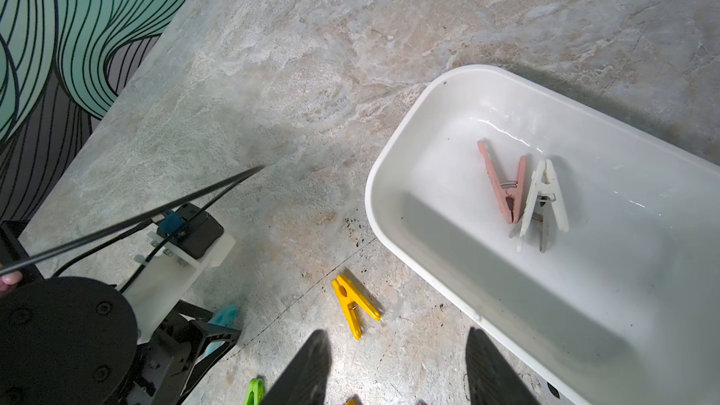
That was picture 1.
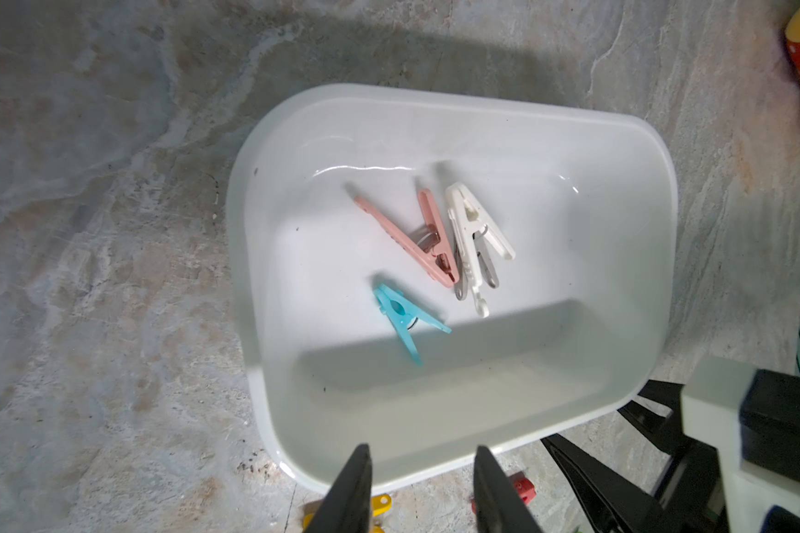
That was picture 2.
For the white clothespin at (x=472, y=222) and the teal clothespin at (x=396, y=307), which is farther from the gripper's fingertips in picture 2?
The white clothespin.
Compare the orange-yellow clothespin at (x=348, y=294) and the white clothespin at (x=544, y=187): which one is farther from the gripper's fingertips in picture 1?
The white clothespin.
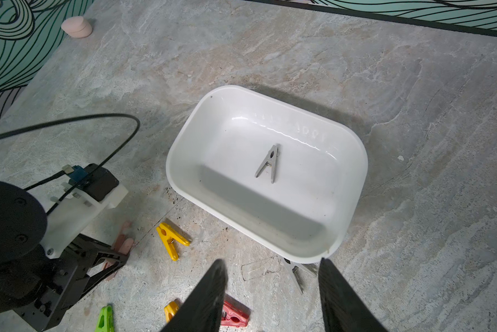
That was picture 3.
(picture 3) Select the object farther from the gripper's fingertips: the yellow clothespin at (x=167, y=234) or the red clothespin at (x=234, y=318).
The yellow clothespin.
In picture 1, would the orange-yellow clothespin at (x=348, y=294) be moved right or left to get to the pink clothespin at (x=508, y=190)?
Right.
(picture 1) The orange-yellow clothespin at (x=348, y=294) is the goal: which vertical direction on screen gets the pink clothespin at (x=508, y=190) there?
Down.
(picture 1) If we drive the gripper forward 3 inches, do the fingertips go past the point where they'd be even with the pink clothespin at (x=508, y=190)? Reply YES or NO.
NO.
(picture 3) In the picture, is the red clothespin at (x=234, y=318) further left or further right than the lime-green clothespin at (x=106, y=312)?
Right.
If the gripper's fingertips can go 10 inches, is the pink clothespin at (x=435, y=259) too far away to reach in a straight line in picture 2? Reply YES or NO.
NO.
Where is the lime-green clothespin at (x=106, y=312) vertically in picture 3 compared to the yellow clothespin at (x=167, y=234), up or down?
Down.
